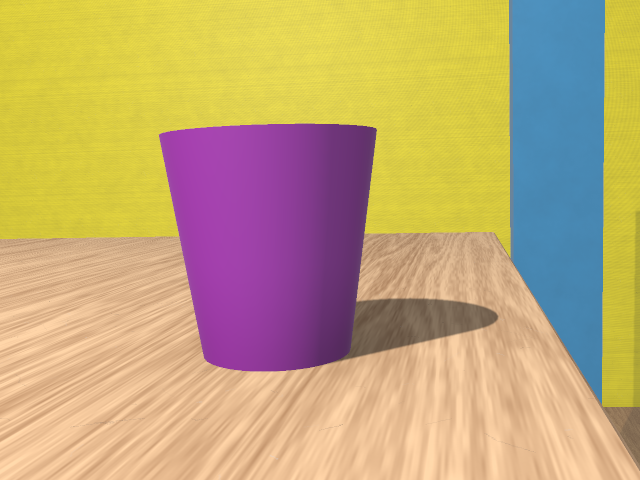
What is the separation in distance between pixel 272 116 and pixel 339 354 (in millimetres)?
2589

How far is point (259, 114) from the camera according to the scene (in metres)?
2.774

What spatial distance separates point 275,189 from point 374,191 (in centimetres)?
255.3

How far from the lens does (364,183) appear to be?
248 millimetres

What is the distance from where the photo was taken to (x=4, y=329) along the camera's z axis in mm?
328

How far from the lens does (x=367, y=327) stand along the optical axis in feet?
1.004

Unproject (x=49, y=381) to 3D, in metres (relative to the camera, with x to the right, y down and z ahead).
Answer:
(-0.098, 0.051, 0.237)

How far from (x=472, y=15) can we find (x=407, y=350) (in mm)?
2640

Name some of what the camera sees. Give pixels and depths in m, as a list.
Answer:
- cup (272, 238): 0.229 m

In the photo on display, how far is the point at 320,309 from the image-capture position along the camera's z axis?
241 mm

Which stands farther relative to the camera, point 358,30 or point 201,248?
point 358,30

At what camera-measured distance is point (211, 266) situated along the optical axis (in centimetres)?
23.7

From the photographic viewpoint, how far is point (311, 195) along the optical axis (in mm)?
229

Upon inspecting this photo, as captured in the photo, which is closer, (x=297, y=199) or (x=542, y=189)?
(x=297, y=199)

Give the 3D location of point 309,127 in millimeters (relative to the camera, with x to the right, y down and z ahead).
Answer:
(-4, -38, 223)

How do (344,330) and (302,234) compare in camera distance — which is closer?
(302,234)

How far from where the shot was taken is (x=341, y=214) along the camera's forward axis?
0.781 ft

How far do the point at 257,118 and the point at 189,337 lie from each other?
2.550 meters
